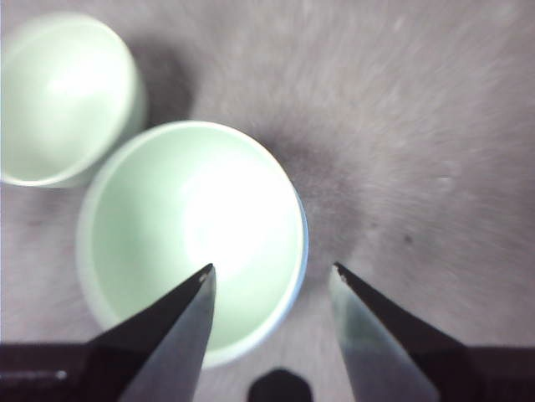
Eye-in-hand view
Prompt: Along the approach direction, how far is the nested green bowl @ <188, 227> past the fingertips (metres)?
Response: 0.130 metres.

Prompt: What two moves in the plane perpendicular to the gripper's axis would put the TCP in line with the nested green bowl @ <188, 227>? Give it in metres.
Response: Left 0.061 metres, then down 0.044 metres.

